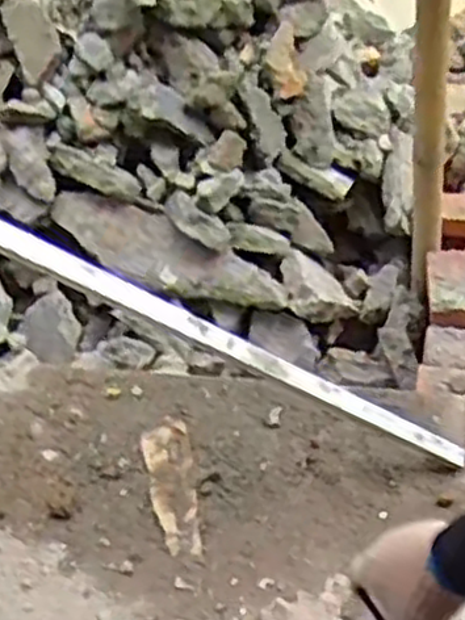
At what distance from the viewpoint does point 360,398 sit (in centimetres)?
152.0

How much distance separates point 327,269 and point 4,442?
84.6 cm

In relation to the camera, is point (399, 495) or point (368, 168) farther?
point (368, 168)

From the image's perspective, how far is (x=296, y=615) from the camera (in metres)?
1.444

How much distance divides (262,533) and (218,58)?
1.066m

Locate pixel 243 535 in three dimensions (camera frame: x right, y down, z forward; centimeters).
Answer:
(2.0, 39.9, 156.4)

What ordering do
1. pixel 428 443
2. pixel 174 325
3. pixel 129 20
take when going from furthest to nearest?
pixel 129 20 → pixel 428 443 → pixel 174 325

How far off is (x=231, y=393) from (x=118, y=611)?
1.636 feet

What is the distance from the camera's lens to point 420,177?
2036 millimetres

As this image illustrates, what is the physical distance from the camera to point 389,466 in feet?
5.309

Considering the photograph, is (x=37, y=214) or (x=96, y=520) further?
(x=37, y=214)

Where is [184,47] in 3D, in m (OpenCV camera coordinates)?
(-0.099, -0.568, 2.048)

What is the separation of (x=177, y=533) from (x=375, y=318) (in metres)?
0.794

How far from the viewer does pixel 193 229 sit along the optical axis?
6.443ft

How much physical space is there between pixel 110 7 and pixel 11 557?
3.799ft

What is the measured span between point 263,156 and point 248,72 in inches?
7.18

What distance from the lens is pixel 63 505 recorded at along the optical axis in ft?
5.361

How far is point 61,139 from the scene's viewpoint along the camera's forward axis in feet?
6.582

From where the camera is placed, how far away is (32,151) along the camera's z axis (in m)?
1.996

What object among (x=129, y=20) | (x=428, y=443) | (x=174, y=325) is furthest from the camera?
(x=129, y=20)

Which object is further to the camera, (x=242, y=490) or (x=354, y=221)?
(x=354, y=221)

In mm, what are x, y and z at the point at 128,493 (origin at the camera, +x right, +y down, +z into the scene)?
(-189, 336, 1641)

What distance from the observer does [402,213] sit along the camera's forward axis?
2164 mm
